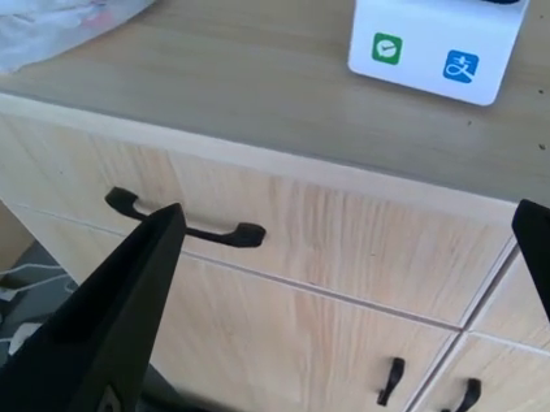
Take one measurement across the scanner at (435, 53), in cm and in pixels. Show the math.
True size ~ 9.3 cm
Endpoints: (349, 53), (511, 53)
Apparent size = 511 - 349 = 162 px
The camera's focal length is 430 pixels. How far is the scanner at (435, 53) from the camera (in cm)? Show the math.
Distance from the camera = focal length * true size / apparent size = 430 * 9.3 / 162 = 24.7 cm
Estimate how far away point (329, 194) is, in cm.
25.5
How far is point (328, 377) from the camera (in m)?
0.512
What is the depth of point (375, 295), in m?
0.334
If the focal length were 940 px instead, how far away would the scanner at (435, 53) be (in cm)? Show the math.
Distance from the camera = focal length * true size / apparent size = 940 * 9.3 / 162 = 54.0 cm
